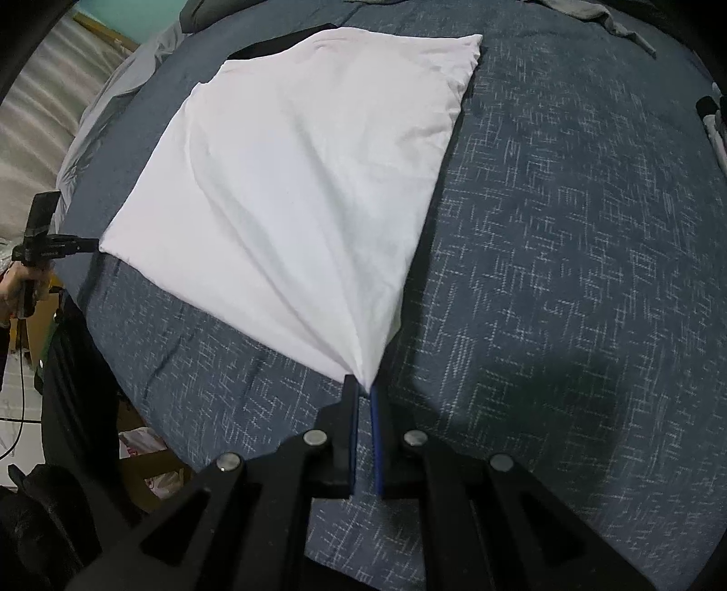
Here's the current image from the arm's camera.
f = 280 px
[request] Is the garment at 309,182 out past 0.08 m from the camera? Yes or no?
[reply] yes
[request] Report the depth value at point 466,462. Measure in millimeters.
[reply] roughly 68 mm
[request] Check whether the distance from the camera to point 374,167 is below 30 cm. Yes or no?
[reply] yes
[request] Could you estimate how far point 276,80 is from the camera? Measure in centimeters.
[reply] roughly 20.0 cm
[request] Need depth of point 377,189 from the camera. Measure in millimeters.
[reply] roughly 134 mm
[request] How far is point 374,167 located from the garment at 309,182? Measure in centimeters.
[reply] roughly 3.9 cm
